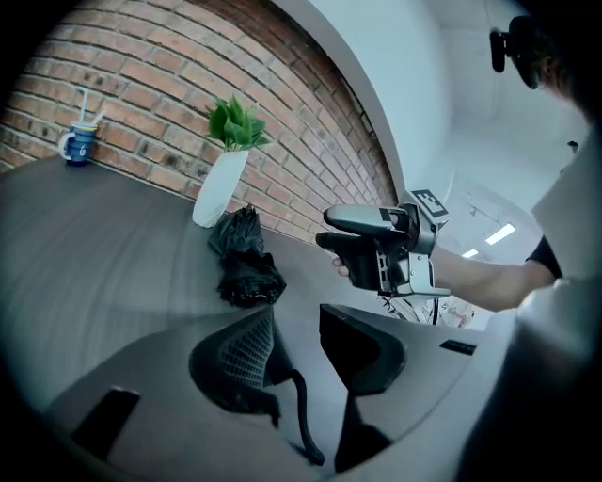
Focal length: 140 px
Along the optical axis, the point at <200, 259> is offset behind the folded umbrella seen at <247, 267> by 36mm.
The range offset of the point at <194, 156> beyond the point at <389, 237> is 170mm.
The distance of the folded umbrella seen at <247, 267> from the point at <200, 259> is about 112mm.
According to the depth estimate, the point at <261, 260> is 203mm from the camera.
